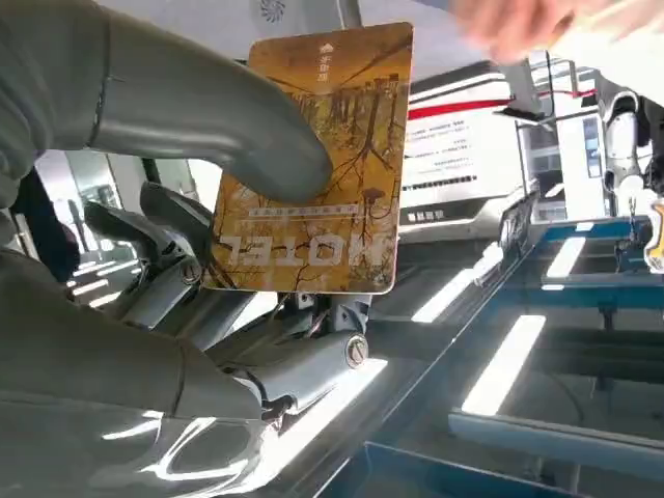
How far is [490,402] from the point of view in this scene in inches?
106.18

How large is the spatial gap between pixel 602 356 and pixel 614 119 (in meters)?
2.107

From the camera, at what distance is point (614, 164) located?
5.414 feet

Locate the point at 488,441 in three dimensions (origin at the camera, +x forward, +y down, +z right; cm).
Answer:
(247.4, 106.6, 86.3)

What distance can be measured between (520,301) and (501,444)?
1933 millimetres

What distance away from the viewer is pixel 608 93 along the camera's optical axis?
1605 mm

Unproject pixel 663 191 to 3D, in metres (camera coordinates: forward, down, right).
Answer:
(1.643, -0.210, 1.208)

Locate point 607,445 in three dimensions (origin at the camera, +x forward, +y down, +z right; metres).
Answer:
(2.090, 0.920, 1.286)

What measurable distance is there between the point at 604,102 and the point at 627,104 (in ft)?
0.241

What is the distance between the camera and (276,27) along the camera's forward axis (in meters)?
1.347

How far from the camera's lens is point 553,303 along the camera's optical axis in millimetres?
3941

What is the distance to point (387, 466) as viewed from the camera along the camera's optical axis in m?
2.406

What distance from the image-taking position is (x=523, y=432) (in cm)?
234.0

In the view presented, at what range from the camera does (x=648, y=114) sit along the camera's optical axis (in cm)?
159.9

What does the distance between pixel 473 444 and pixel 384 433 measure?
507 mm

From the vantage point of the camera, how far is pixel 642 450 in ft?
6.548
